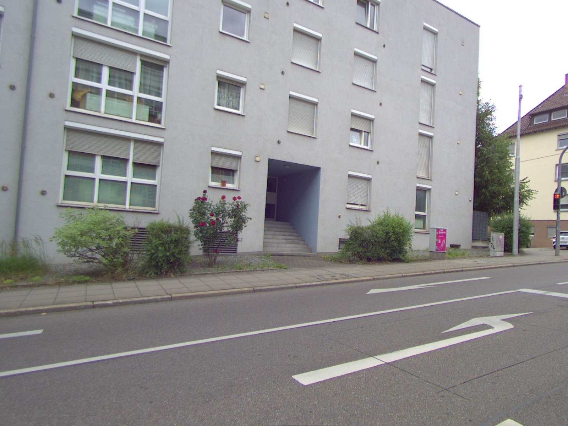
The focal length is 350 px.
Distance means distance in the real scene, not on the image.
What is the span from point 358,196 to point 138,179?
932cm

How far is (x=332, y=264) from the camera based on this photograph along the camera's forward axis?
1166 centimetres

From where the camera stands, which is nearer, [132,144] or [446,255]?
[132,144]

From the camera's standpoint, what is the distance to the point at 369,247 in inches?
505

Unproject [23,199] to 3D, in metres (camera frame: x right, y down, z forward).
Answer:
(-7.33, -0.36, 10.20)

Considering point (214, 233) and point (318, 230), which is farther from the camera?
point (318, 230)

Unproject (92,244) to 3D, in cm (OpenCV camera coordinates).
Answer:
(-487, 76, 916)

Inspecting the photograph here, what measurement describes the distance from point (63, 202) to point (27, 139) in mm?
1898

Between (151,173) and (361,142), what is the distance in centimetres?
944

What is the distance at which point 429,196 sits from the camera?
60.0 feet

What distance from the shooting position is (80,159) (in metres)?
11.1

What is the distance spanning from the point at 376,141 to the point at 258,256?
8.06 meters

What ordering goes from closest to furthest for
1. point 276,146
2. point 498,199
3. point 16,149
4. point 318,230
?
point 16,149 < point 276,146 < point 318,230 < point 498,199

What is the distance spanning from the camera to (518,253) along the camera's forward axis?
1660 centimetres

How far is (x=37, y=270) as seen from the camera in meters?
8.96

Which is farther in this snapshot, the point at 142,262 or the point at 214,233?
the point at 214,233

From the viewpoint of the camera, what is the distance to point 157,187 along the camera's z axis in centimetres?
1199

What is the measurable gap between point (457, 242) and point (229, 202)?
48.2ft

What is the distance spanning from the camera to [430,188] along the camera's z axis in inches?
722

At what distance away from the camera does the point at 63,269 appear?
9511mm

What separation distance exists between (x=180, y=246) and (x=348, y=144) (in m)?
9.17

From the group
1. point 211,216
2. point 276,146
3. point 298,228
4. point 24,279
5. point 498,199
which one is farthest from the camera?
point 498,199

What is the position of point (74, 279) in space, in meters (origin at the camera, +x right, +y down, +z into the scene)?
(-4.94, 1.52, 8.49)
